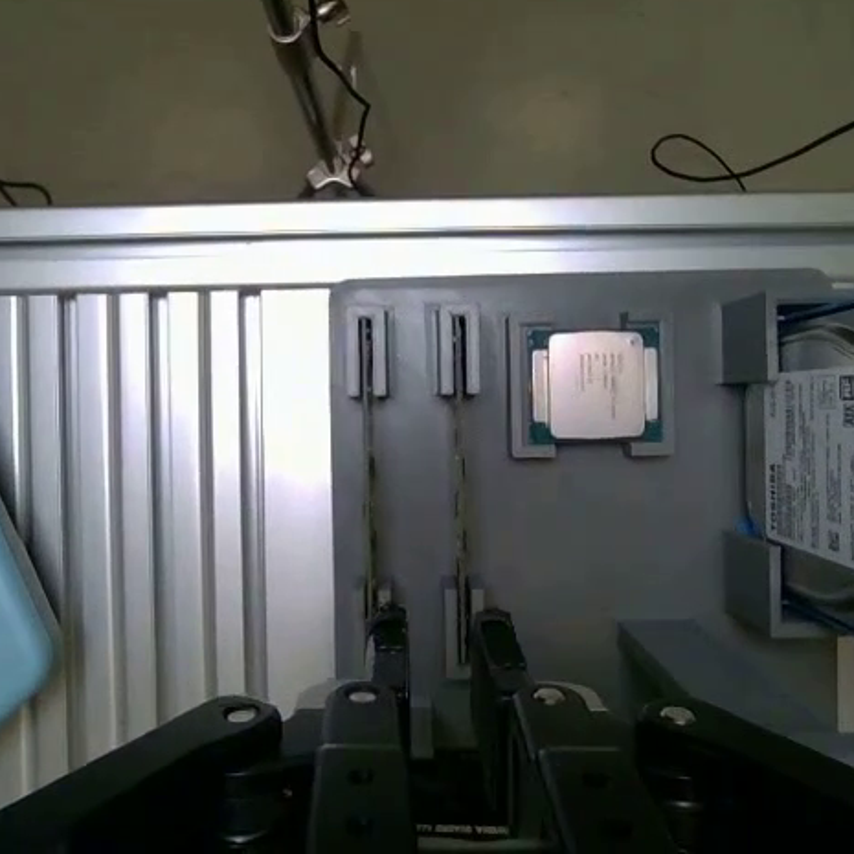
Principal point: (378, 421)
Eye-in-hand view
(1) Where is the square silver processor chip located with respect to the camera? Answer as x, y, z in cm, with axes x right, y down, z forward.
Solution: 8.4, -2.1, 28.1
